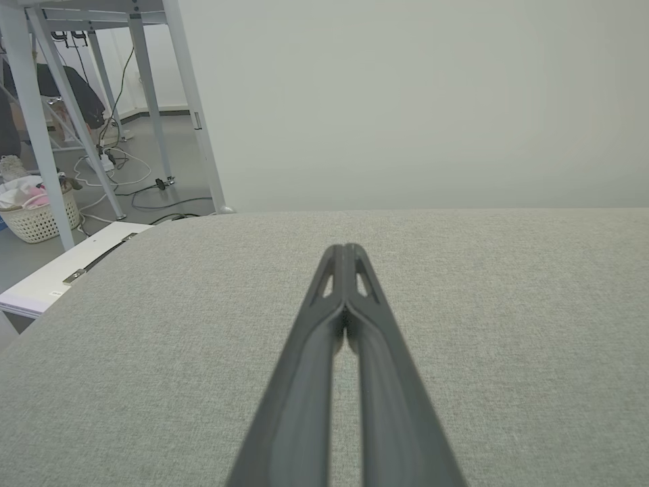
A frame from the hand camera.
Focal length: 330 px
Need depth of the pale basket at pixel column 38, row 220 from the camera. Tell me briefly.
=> 117.2 centimeters from the camera.
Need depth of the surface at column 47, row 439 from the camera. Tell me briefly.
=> 22.5 centimeters from the camera.
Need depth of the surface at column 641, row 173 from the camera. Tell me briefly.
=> 58.9 centimeters from the camera.
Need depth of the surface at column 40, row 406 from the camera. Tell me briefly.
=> 24.7 centimeters from the camera.
